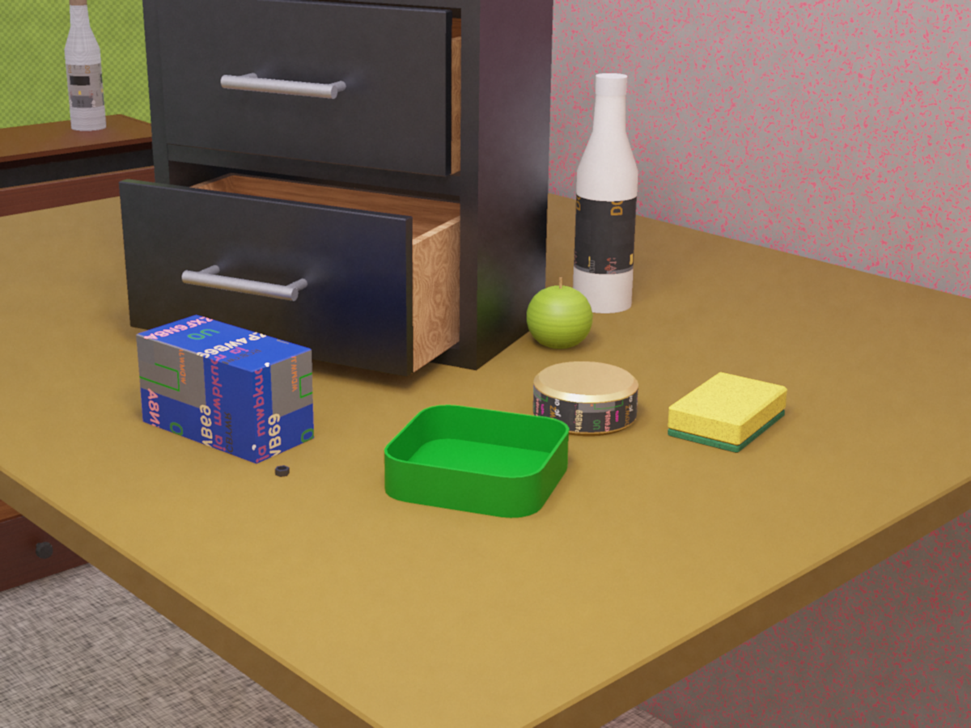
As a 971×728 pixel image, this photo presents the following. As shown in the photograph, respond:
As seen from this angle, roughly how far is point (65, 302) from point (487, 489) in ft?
2.072

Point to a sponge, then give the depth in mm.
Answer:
(727, 412), 1110 mm

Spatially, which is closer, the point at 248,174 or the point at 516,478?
the point at 516,478

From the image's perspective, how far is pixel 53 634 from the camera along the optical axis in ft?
7.196

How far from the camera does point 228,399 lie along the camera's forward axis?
3.502 ft

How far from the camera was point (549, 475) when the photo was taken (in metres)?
1.013

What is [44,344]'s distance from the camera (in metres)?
1.314

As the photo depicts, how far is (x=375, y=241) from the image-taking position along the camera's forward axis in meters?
1.165

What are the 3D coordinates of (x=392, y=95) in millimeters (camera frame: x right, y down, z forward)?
(-78, -227, 1197)

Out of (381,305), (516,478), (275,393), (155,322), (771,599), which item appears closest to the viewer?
(771,599)

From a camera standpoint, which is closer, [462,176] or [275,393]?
[275,393]

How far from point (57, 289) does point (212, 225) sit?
0.319m

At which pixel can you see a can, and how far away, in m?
[587, 397], 1.113 m

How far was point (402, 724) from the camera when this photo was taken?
29.87 inches

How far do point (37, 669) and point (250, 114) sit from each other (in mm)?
1169

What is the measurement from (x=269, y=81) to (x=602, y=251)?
378 mm

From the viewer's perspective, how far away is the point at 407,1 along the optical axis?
1177 millimetres

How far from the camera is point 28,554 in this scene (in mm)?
2309

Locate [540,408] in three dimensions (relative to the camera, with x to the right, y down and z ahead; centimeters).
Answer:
(4.4, 3.6, 113.8)
